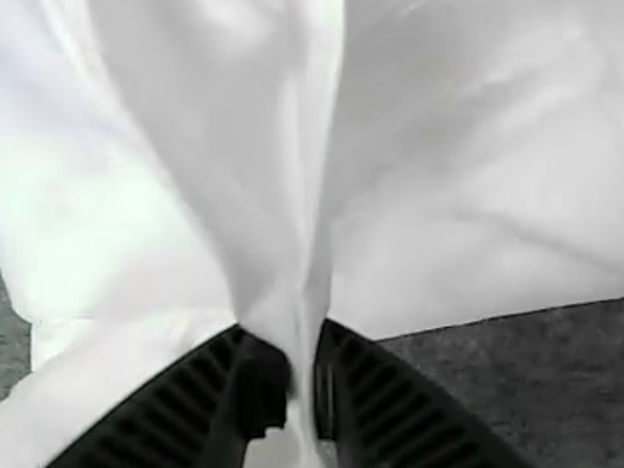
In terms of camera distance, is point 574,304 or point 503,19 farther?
point 574,304

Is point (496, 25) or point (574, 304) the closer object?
point (496, 25)

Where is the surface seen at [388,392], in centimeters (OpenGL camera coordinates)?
(1.1, -2.2, -11.0)

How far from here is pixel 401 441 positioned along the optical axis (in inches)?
3.91

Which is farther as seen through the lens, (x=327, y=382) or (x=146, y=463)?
(x=327, y=382)

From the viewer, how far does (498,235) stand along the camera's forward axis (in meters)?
0.208

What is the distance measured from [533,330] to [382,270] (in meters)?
0.057

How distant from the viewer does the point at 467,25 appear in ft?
0.626

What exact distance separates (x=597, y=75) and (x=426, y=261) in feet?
0.212

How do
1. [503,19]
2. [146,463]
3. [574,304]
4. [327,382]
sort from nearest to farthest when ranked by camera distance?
1. [146,463]
2. [327,382]
3. [503,19]
4. [574,304]

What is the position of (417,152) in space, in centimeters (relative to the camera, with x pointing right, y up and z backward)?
(2.7, 2.1, -20.4)

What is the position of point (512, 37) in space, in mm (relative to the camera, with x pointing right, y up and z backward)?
(50, 49, -193)

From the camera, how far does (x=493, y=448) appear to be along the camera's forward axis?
97mm

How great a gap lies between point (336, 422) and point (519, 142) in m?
0.114

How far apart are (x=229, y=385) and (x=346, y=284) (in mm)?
106

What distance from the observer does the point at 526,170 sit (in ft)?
0.663

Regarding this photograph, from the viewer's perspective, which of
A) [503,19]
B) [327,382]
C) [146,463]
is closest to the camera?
[146,463]

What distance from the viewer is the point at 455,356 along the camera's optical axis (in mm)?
242

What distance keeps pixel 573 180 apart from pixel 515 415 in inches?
3.39

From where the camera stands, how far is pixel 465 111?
0.656 ft

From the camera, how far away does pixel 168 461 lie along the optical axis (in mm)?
96

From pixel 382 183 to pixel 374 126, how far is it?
1.6 centimetres

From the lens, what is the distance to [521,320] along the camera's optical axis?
9.32 inches
